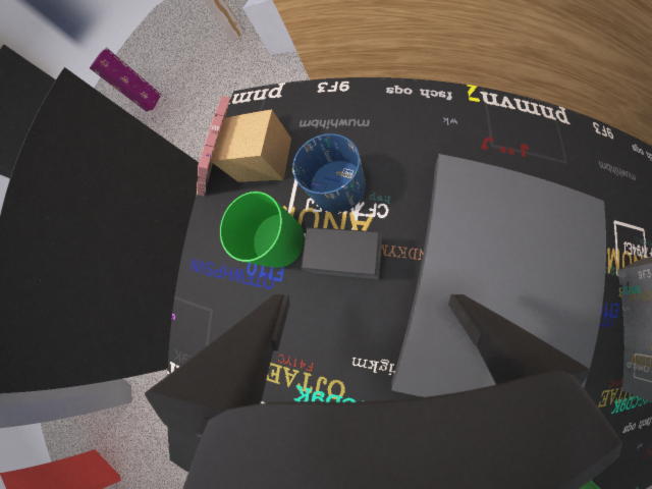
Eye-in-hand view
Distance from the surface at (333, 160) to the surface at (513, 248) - 195 millimeters
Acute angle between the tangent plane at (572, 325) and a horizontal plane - 0°
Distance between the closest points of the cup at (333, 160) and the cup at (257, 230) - 24 millimeters
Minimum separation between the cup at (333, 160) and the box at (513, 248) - 66 millimeters
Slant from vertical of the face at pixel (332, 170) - 90°
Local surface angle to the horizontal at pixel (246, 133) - 0°
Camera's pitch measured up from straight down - 18°
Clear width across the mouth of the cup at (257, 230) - 58 millimeters
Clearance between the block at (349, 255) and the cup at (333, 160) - 26 millimeters
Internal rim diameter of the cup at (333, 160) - 56 millimeters
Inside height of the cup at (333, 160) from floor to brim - 48 millimeters
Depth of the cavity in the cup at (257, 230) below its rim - 57 millimeters
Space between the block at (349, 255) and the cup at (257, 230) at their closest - 14 millimeters
